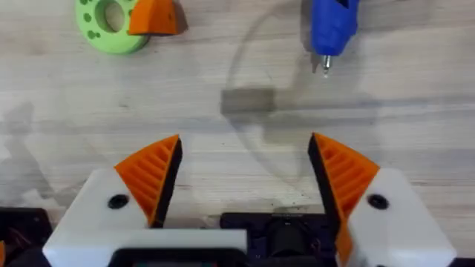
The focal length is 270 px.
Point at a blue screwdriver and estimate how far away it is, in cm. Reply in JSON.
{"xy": [332, 27], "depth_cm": 27.3}
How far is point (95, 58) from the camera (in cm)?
35.8
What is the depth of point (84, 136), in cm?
39.7
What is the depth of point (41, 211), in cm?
44.6
